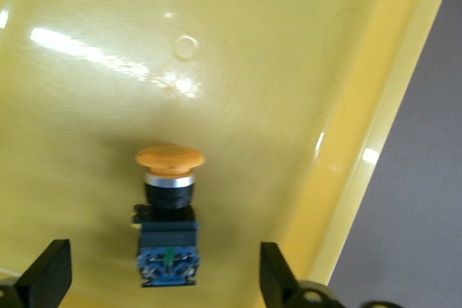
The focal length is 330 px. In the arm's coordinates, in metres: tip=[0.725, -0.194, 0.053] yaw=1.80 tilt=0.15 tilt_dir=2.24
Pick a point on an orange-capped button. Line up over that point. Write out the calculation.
Orange-capped button: pixel (169, 219)
Spot straight below the gripper: (165, 235)
Gap right in the image ≈ 0.003 m
Gap up in the image ≈ 0.007 m
Image right, in the arm's axes = (cos(yaw), sin(yaw)) = (cos(1.80), sin(1.80)) = (-0.227, 0.974)
Image up, in the arm's axes = (-sin(yaw), cos(yaw)) = (-0.974, -0.227)
Move = gap right · image right + gap up · image up = 0.003 · (-0.227, 0.974) + 0.007 · (-0.974, -0.227) = (-0.007, 0.001) m
Target = tip + move = (0.725, -0.194) + (-0.007, 0.001) = (0.718, -0.193) m
Distance to move = √((-0.007)² + 0.001²) = 0.007 m
Lined up before moving (within 0.02 m)? 0.007 < 0.02, so yes
